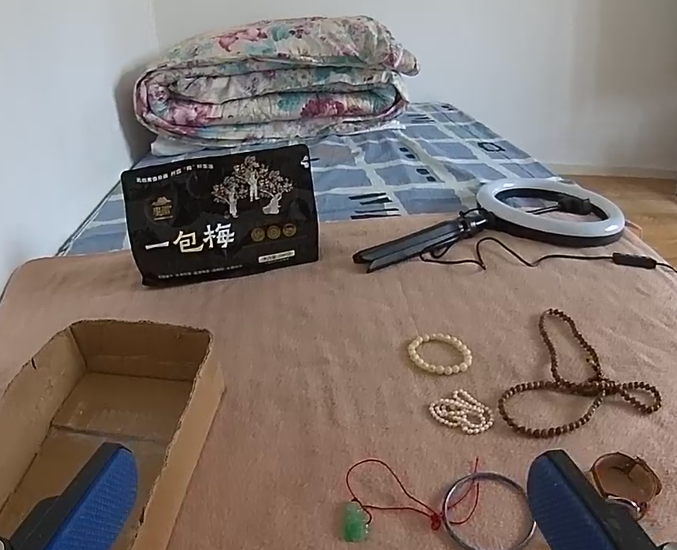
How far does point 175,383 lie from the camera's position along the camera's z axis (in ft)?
1.38

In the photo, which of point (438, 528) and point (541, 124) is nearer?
point (438, 528)

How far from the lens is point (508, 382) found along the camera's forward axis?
16.17 inches

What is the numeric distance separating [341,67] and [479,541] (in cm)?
114.4

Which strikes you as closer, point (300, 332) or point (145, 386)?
point (145, 386)

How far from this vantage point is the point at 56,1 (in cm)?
74.1

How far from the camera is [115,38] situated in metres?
1.08

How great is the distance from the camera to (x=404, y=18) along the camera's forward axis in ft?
5.07

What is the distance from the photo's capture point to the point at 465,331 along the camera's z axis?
1.573ft

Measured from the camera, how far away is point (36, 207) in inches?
27.84

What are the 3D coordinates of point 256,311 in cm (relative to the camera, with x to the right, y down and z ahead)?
(-9.1, 4.1, 52.9)

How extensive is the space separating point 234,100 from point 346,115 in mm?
298

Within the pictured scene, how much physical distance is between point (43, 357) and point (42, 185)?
1.614 feet

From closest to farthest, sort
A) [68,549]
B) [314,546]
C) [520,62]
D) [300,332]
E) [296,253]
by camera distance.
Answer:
[68,549], [314,546], [300,332], [296,253], [520,62]

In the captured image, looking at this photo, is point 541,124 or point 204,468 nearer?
point 204,468

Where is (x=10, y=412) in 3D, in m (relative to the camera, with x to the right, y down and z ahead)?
(-0.282, 0.112, 0.327)

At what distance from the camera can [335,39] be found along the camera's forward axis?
110.6cm

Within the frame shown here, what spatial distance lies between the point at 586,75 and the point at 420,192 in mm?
1391

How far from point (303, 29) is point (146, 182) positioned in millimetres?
787

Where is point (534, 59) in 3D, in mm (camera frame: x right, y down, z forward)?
(767, -863, 1640)

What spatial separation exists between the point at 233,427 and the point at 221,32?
3.564 ft

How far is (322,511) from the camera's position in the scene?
307mm

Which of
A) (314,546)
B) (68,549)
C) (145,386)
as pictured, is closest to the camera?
(68,549)
